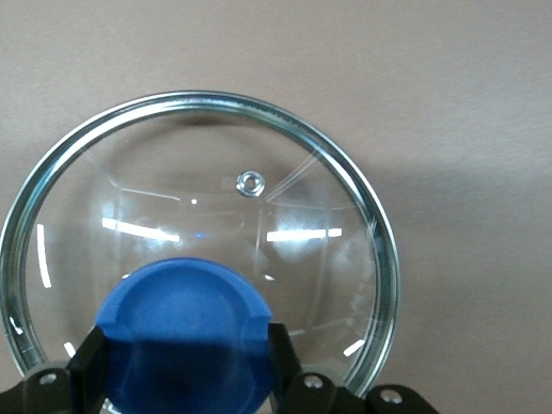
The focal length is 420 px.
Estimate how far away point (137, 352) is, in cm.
14.3
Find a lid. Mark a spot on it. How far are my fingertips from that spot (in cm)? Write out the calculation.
Where the fingertips would meet: pixel (190, 358), depth ≈ 16.4 cm
Lid: pixel (221, 178), depth ≈ 20.6 cm
Ahead = object depth - fingertip depth = 20.6 - 16.4 = 4.2 cm
Right of the fingertips ≈ 1.3 cm
Down from the fingertips ≈ -7.4 cm
Straight-line distance = √(ahead² + right² + down²) = √(4.2² + 1.3² + (-7.4)²) = 8.6 cm
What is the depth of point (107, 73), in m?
0.204
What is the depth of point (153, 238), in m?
0.211
